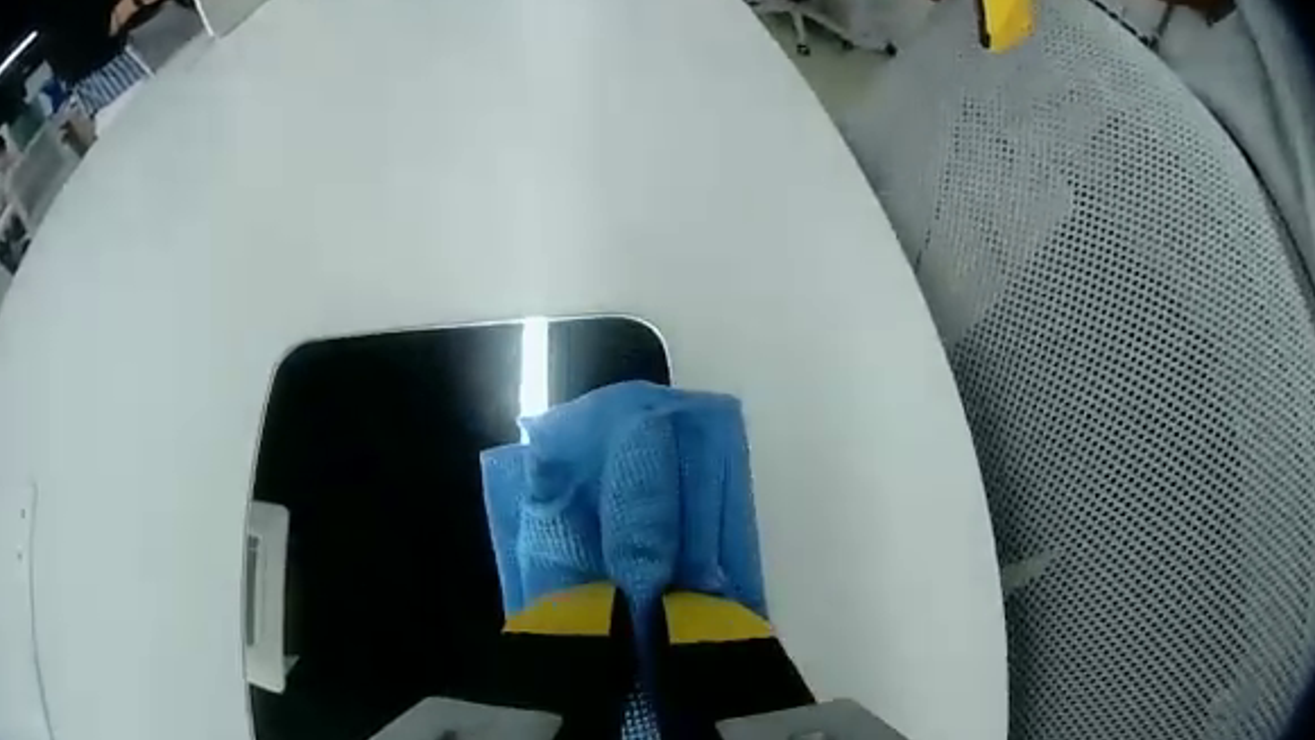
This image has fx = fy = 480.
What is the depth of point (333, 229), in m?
0.200
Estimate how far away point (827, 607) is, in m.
0.129
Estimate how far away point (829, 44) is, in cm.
164.4
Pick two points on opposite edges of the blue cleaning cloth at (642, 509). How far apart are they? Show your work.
Real span ≈ 7.2 cm
Opposite edges: (490, 527), (751, 497)
Apparent span = √((751 − 490)² + (527 − 497)²) = 263 px
